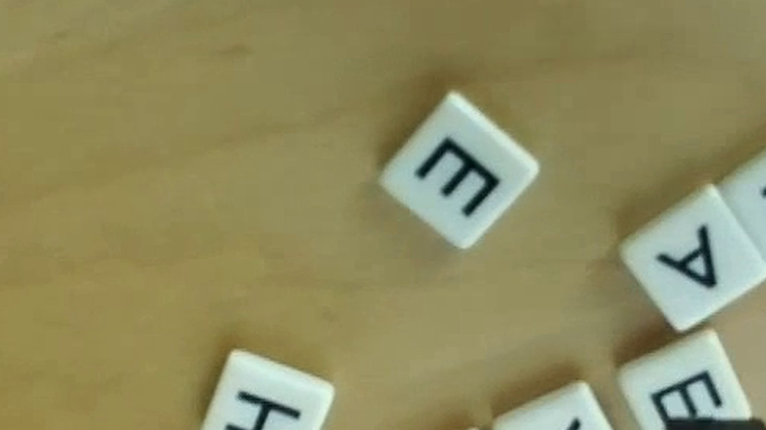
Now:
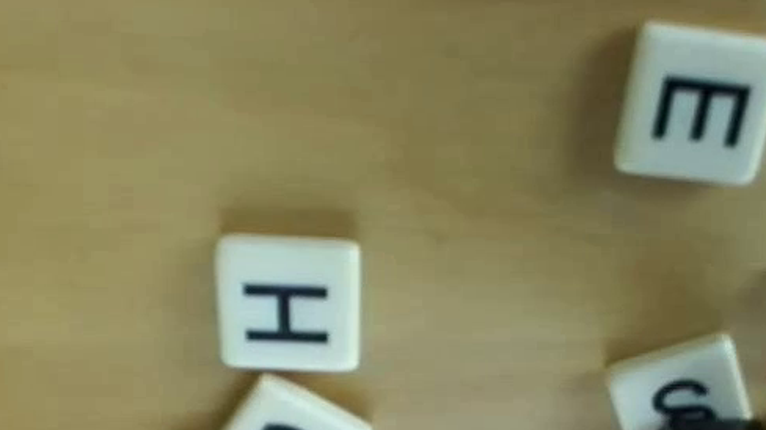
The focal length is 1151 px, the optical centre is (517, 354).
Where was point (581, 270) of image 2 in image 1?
[451, 306]
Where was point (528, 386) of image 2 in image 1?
[453, 410]
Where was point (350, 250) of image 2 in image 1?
[266, 347]
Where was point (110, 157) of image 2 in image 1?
[75, 335]
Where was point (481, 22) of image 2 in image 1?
[290, 150]
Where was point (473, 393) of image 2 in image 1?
[412, 428]
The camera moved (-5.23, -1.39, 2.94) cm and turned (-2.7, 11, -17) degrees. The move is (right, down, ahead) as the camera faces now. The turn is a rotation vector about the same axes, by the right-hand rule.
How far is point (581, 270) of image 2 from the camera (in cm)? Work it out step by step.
Match in image 1: (451, 306)
Lens distortion: small
With the camera's turn undone = (451, 306) rotated by (2.7, -11, 17) degrees = (253, 199)
Shift in x = 253 − 581 = -328 px
Pixels from centre = 253 − 517 = -264 px
Depth = (focal length × move right − pixels from centre × move ahead) / shift = (1151 × (-5.23) − (-264) × 2.94) / (-328) = (-6019.73 − (-776.16)) / (-328) = -5243.57 / (-328) = 16.0 cm
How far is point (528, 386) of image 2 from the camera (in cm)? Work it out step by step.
Match in image 1: (453, 410)
Lens distortion: small
With the camera's turn undone = (453, 410) rotated by (2.7, -11, 17) degrees = (223, 302)
Shift in x = 223 − 528 = -305 px
Pixels from centre = 223 − 517 = -294 px
Depth = (focal length × move right − pixels from centre × move ahead) / shift = (1151 × (-5.23) − (-294) × 2.94) / (-305) = (-6019.73 − (-864.36)) / (-305) = -5155.37 / (-305) = 16.9 cm
